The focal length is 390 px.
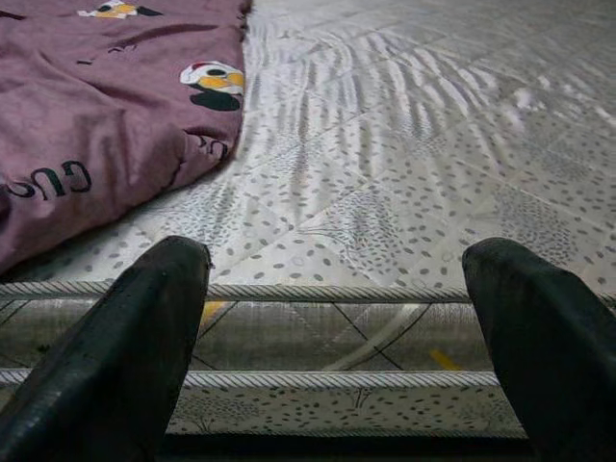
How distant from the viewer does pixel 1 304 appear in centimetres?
27.2

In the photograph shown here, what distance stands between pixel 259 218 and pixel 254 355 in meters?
0.114

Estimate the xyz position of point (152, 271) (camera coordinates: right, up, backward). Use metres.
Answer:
(-0.029, -0.008, -0.073)

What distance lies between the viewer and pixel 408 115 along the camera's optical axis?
0.494m

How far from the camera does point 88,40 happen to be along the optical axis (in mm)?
563

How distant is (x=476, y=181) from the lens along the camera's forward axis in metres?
0.398

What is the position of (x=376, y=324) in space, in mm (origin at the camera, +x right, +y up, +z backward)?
(50, -72, -289)

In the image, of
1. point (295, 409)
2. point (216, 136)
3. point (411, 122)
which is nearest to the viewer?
point (295, 409)

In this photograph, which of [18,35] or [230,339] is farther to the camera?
[18,35]

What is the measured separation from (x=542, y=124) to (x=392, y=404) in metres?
0.393

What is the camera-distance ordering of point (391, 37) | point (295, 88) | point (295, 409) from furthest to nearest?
point (391, 37), point (295, 88), point (295, 409)

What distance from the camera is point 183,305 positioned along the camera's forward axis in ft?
0.266

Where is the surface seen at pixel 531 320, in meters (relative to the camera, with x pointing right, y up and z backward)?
(0.042, -0.018, -0.074)

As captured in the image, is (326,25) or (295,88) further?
(326,25)

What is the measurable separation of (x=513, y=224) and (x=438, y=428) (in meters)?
0.209

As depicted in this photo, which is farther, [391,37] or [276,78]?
[391,37]

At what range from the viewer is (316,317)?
0.937 feet

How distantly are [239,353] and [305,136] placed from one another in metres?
0.255

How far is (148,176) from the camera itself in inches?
13.19

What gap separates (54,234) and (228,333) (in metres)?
0.146

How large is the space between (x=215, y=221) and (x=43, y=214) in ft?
0.402

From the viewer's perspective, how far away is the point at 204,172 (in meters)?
0.377

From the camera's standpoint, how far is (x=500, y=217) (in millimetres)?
361
